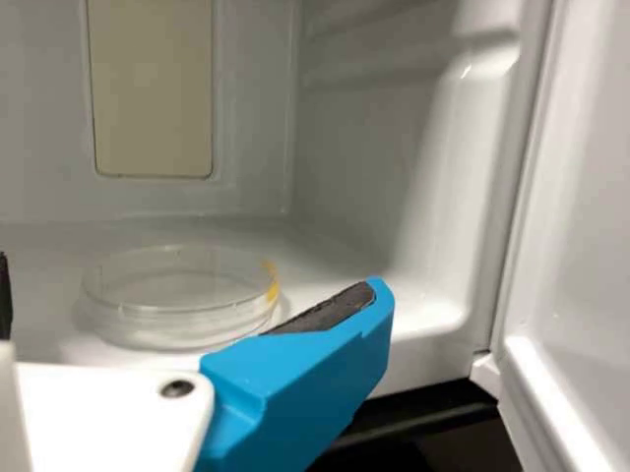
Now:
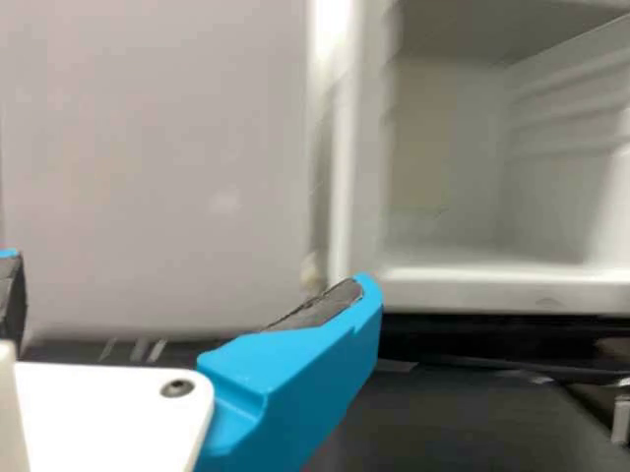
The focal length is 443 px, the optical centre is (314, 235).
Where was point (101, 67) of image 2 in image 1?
out of view
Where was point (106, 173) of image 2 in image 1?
out of view
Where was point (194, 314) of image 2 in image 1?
out of view
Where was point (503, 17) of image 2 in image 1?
out of view
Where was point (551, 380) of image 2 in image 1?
out of view
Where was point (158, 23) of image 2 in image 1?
out of view
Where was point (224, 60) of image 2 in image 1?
out of view
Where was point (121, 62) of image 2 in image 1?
out of view
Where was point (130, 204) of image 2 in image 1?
out of view
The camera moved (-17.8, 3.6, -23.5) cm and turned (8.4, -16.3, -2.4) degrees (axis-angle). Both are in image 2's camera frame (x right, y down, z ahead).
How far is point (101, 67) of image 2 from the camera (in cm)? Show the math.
Match in image 1: out of view, so can't triangulate
Depth ≈ 38.5 cm
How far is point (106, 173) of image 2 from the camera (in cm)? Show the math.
Match in image 1: out of view, so can't triangulate
Depth ≈ 39.2 cm
